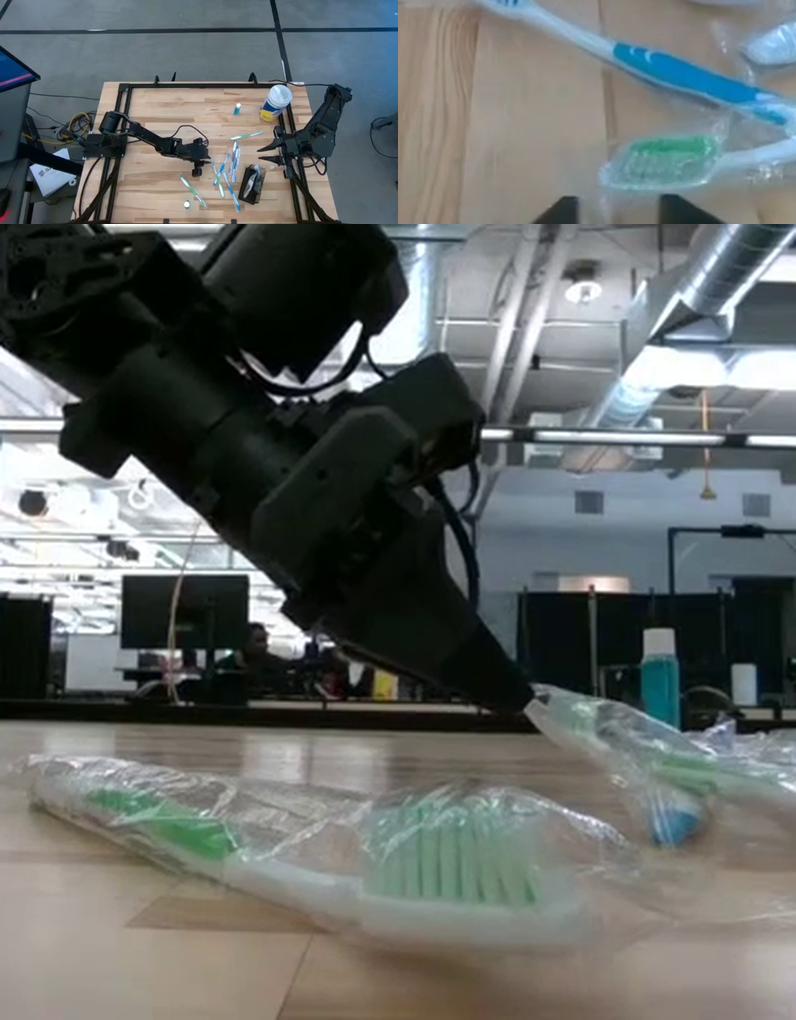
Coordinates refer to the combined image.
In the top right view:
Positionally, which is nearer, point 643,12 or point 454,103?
point 454,103

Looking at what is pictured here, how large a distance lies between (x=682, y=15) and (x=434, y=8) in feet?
0.309

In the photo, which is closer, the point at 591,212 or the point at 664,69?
the point at 591,212

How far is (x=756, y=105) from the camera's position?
6.42 inches

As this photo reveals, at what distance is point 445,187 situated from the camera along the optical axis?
14.4 cm

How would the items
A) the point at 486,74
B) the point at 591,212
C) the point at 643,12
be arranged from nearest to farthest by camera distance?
the point at 591,212 < the point at 486,74 < the point at 643,12

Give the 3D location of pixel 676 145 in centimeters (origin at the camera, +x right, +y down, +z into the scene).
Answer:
(2.5, 1.1, 15.6)

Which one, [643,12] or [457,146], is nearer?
[457,146]

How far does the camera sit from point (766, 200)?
153 mm

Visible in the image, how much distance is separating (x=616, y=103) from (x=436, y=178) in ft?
0.208

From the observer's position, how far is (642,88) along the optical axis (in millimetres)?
171

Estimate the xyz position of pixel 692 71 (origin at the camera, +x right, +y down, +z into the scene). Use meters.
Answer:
(0.033, -0.014, 0.168)

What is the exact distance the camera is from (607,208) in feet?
0.480

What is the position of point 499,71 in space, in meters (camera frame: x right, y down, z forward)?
(-0.034, -0.014, 0.168)

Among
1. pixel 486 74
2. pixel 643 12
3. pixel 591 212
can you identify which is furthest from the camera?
pixel 643 12

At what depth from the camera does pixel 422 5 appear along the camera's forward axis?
18.0 centimetres

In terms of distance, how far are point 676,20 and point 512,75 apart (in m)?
0.067

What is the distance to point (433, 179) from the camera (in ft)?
0.475

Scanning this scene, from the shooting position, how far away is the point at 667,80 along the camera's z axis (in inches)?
6.59

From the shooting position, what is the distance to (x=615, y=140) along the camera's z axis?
15.9 centimetres

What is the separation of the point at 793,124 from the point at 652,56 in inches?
2.03

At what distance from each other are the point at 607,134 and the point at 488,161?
3.9 centimetres

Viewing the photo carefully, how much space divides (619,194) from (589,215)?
12 millimetres
